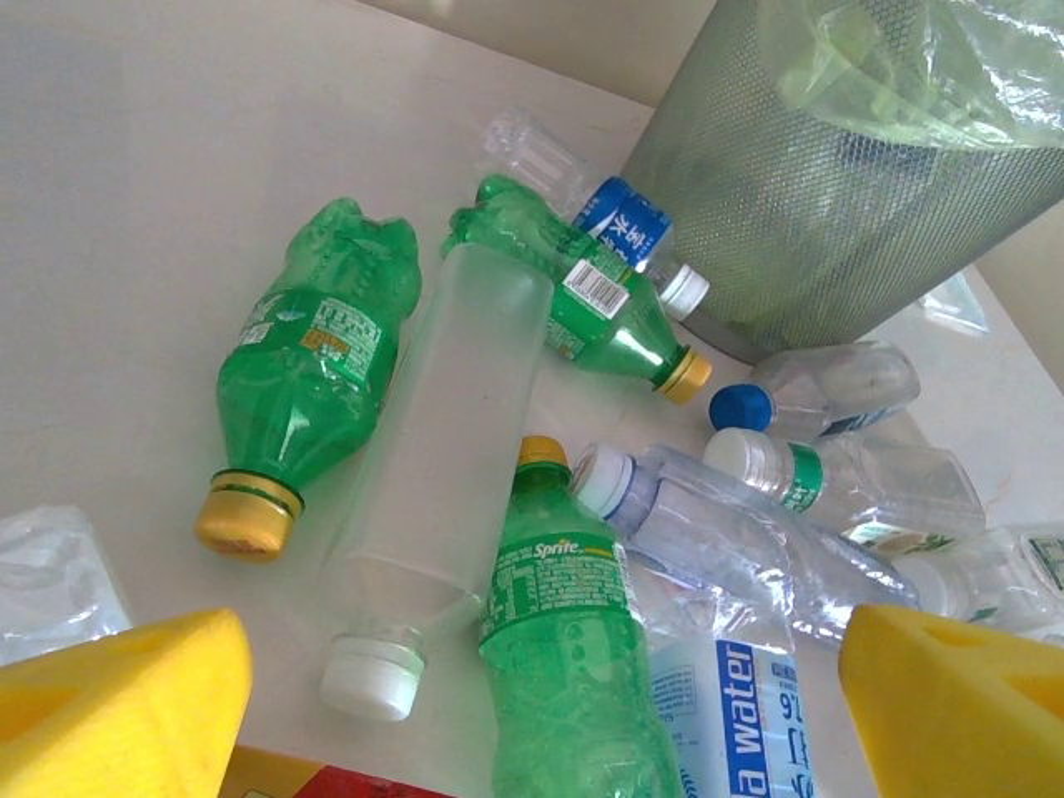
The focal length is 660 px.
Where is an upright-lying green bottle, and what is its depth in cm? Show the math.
Pixel: (607, 325)
Edges: (466, 208), (698, 390)
Apparent size = √((698 - 466)² + (390 - 208)²) = 295 px
Real size ≈ 15.5 cm
Distance from the camera = focal length × real size / apparent size = 660 × 15.5 / 295 = 34.7 cm
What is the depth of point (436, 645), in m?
0.23
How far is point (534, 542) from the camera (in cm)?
24.1
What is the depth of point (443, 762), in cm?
23.2
